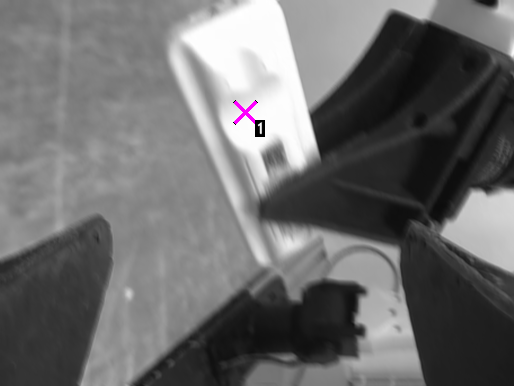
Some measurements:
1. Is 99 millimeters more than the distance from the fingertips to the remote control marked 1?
yep
